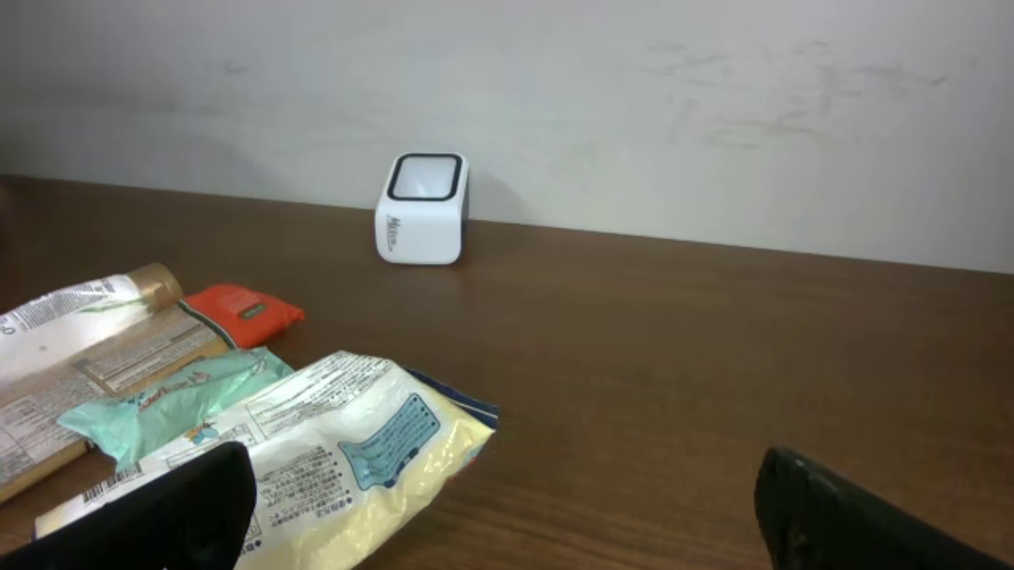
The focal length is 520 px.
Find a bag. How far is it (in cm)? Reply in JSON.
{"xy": [317, 452], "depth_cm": 26.9}
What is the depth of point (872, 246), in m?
0.558
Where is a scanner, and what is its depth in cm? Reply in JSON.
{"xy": [423, 206], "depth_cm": 53.0}
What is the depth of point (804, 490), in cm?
8.1
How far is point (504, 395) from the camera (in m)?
0.372
